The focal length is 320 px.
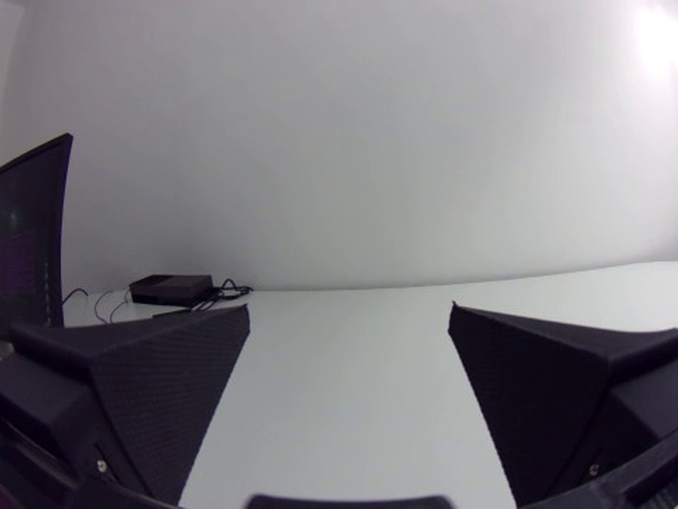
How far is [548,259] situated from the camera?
72.1cm

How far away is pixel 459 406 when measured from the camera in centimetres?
33.2

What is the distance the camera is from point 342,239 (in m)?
0.802

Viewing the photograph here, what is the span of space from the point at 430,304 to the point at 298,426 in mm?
415

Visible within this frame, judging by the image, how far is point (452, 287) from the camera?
0.744 metres

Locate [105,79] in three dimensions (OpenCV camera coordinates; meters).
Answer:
(-0.860, -0.608, 0.803)

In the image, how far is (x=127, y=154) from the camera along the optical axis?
0.851 meters

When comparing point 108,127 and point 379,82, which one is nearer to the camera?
point 379,82

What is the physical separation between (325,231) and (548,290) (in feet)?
1.850

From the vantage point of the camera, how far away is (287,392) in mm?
402

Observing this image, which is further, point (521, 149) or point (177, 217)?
point (177, 217)

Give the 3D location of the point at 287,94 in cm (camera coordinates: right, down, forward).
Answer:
(-13.3, -40.2, 73.1)

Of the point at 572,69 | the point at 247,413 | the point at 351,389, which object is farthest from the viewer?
the point at 572,69

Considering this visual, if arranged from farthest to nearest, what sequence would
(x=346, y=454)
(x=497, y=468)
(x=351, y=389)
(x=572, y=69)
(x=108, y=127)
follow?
(x=108, y=127) → (x=572, y=69) → (x=351, y=389) → (x=346, y=454) → (x=497, y=468)

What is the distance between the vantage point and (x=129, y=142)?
0.840 meters

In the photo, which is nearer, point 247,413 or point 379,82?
point 247,413

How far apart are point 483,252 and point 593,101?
21.44 inches

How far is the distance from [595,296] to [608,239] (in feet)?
0.926

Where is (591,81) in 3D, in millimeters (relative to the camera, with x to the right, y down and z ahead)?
(694, -458, 577)

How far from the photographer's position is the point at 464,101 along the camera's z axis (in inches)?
26.33

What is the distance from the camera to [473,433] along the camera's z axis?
0.924 feet

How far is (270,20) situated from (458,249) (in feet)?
2.589

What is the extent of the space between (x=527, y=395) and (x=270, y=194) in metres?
0.796
